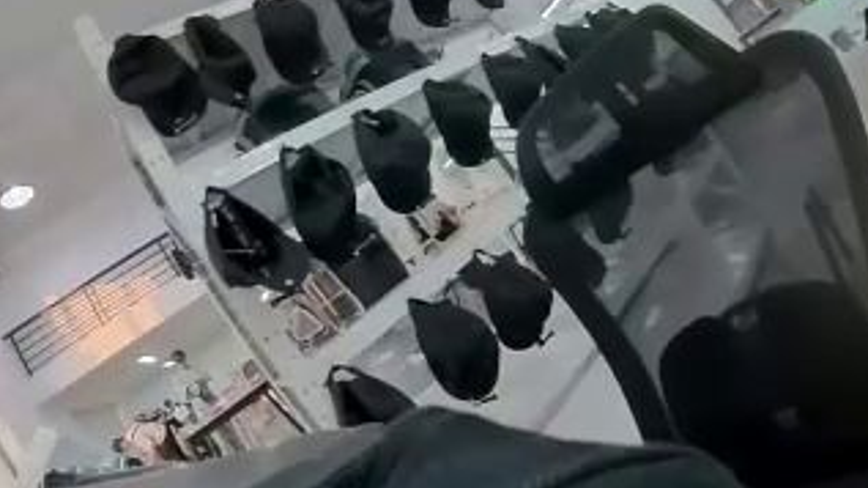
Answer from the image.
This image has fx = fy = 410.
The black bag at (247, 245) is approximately 21.3 cm in width.
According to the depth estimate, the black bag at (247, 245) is 75.4 cm from the camera.
